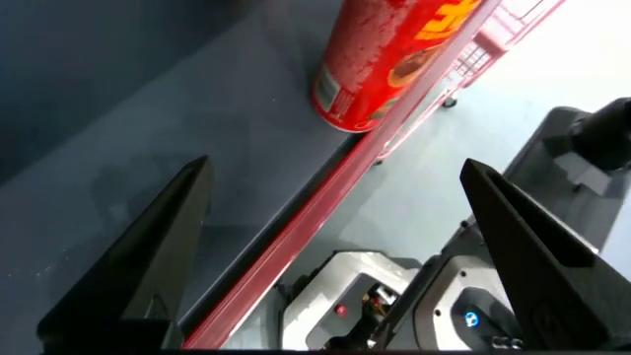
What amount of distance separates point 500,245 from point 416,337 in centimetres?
30.4

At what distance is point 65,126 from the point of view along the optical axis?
0.219 m

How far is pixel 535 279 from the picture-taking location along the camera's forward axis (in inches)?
3.44

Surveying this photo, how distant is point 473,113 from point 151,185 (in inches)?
63.84

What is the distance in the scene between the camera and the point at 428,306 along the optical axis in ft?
1.218

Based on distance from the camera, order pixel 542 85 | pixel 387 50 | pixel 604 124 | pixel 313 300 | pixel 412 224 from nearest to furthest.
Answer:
1. pixel 387 50
2. pixel 604 124
3. pixel 313 300
4. pixel 412 224
5. pixel 542 85

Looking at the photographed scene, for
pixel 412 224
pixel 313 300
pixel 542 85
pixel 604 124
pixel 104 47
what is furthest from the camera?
pixel 542 85

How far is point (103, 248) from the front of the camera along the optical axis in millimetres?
200

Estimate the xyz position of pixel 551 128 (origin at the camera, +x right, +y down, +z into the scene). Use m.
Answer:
(0.364, -0.085, 0.498)

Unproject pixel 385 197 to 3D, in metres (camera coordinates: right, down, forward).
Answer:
(0.276, 0.056, 1.300)

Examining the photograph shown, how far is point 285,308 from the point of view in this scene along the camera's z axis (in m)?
1.036

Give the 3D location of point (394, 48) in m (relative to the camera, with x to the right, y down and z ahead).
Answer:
(0.046, -0.078, 0.187)

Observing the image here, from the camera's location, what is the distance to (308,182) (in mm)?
245

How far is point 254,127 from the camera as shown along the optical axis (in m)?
0.250

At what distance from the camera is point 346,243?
1.199m

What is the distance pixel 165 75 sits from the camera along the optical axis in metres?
0.248

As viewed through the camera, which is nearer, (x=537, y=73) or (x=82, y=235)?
(x=82, y=235)

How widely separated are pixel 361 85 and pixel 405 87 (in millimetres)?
32

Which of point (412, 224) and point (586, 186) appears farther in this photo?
point (412, 224)

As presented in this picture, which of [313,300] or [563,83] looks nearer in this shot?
[313,300]

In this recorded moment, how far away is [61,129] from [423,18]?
23.9 centimetres

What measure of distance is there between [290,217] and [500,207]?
156 millimetres

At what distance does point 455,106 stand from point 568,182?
3.875 ft
